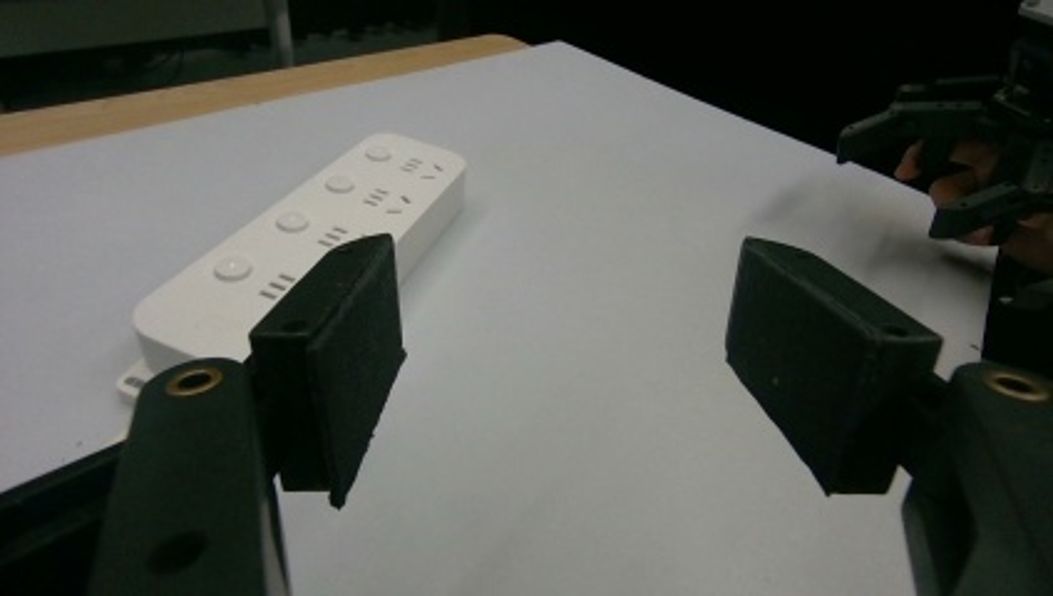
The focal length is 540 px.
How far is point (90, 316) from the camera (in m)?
0.24
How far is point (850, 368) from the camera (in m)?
0.08
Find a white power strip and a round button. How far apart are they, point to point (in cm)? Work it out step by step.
White power strip: at (388, 189), depth: about 30.3 cm
Round button: at (232, 269), depth: about 23.2 cm
Gap across the image: about 7.0 cm
Depth gap = 30.3 - 23.2 = 7.1 cm
Distance = sqrt(gap across the image^2 + depth gap^2) = sqrt(7.0^2 + 7.1^2) = 10.0 cm
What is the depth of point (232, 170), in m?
0.34
